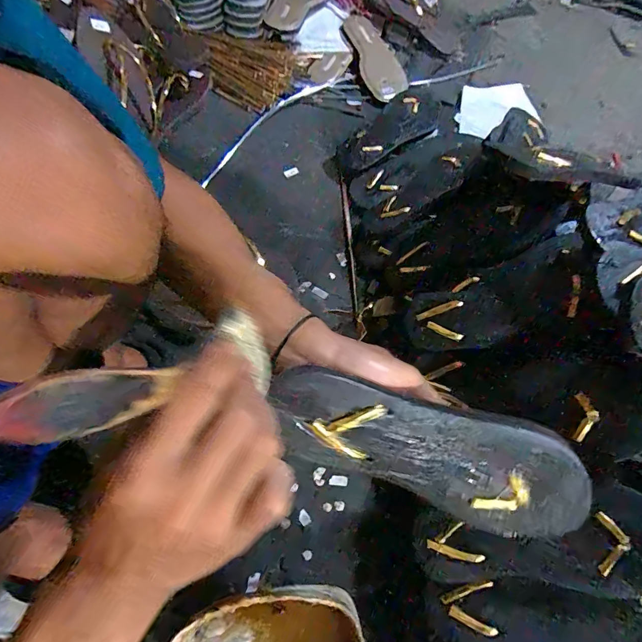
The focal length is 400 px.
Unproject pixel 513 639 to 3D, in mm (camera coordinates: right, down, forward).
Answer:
(181, 298, 343)

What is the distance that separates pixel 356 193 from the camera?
68.1cm

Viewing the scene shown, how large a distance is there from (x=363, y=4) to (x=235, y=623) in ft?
3.65

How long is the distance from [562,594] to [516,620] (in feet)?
0.17

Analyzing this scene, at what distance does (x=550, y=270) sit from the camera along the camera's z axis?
0.43 meters

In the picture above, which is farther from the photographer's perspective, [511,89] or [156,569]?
[511,89]

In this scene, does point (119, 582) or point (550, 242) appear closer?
point (119, 582)

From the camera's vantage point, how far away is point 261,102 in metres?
0.76

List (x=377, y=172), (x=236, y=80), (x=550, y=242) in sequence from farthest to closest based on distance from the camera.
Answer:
1. (x=236, y=80)
2. (x=377, y=172)
3. (x=550, y=242)

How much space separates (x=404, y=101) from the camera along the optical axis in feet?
2.50

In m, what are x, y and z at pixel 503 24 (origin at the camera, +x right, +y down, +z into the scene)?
(0.403, -0.643, 0.899)

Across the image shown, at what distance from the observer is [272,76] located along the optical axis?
30.52 inches

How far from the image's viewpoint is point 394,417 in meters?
0.25

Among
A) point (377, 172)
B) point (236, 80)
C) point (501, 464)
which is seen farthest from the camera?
point (236, 80)

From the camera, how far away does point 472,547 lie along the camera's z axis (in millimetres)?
379

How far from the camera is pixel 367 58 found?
2.717 feet

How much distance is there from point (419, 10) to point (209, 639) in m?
1.13

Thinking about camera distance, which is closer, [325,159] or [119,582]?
[119,582]

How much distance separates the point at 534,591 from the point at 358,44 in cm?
94.5

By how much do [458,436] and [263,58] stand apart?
79.2cm

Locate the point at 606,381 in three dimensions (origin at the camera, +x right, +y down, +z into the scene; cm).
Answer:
(25.4, 5.4, 33.7)

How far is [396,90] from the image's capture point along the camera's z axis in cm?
79.1

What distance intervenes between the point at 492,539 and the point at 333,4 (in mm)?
1031
